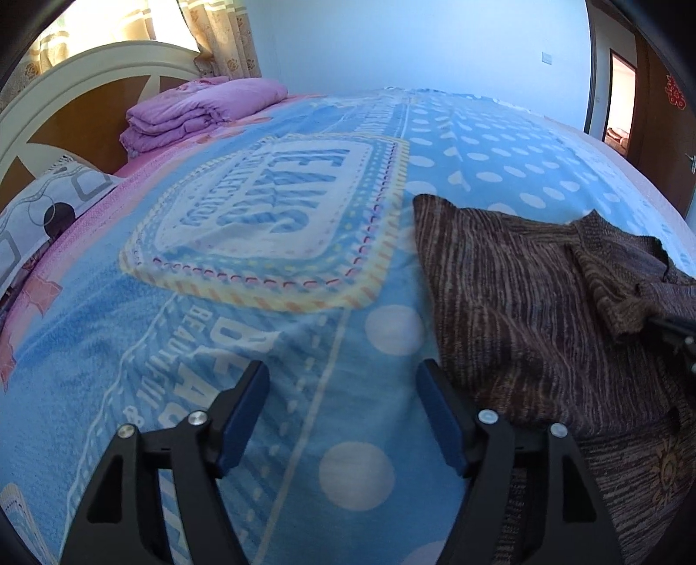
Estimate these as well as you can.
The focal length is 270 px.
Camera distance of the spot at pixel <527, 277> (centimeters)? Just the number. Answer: 12.7
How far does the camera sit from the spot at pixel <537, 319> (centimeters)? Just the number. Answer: 11.2
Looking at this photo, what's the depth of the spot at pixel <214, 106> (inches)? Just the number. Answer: 21.3
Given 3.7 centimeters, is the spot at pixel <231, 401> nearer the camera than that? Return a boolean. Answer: False
